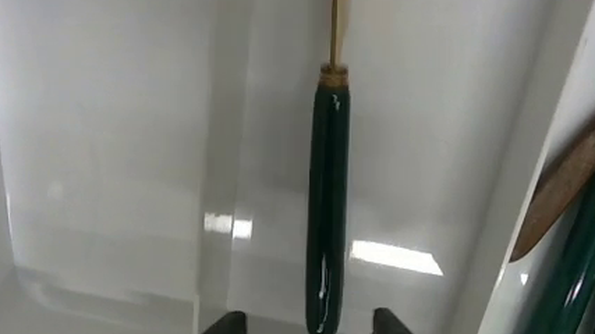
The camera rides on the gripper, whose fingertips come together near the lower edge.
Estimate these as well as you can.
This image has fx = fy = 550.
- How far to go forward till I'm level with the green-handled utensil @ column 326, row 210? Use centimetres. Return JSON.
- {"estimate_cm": 3.4}
